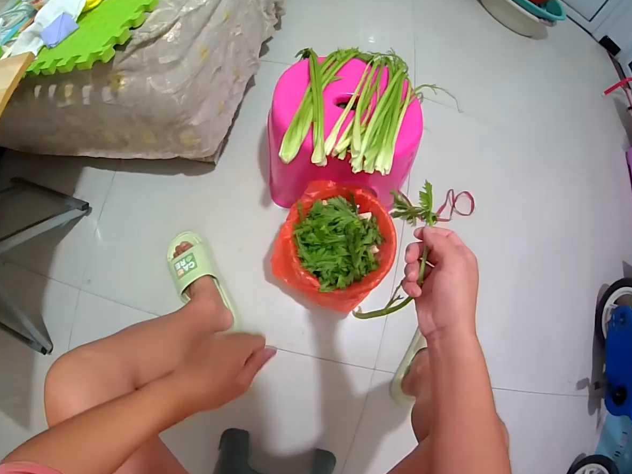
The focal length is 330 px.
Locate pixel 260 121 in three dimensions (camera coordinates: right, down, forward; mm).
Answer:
(-145, -319, 857)

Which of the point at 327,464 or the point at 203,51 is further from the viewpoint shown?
the point at 327,464

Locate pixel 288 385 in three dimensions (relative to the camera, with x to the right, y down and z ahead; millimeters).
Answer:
(-61, 364, 747)

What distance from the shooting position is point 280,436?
70.5 cm

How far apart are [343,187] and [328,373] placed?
0.435 meters

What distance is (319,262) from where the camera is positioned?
0.594 metres

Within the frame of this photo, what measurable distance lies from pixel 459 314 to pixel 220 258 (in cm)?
62.3

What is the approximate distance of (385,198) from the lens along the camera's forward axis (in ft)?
2.224

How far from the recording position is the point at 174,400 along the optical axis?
0.865 ft

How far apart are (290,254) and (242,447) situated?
455 mm

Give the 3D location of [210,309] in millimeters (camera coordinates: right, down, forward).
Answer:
(-213, 147, 630)

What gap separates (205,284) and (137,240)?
0.921ft

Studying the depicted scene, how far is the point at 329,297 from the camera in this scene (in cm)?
60.8

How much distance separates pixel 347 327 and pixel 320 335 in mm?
67

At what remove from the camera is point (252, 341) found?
329 millimetres

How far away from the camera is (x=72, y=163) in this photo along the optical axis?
758 millimetres

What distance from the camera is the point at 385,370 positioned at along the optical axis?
2.432ft

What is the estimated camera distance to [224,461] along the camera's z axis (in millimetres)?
568

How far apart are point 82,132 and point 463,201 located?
1.011m
